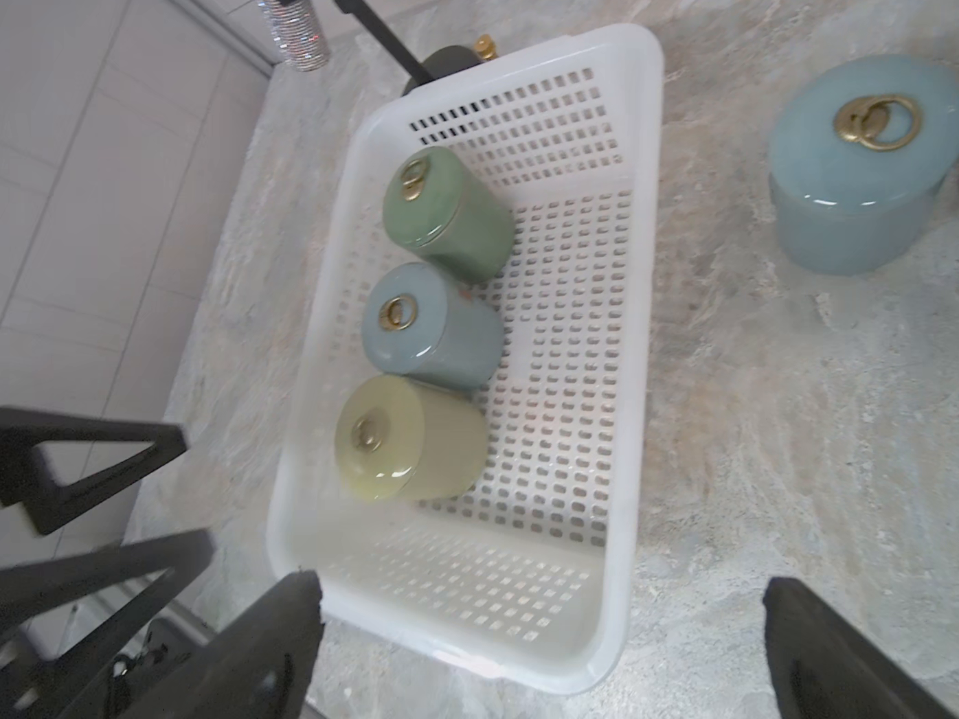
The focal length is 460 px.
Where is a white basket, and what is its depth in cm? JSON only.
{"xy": [492, 577], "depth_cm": 31.6}
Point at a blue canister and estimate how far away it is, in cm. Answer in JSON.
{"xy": [868, 139], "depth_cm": 21.7}
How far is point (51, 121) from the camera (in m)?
0.59
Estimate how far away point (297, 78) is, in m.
0.71
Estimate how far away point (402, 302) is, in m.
0.34
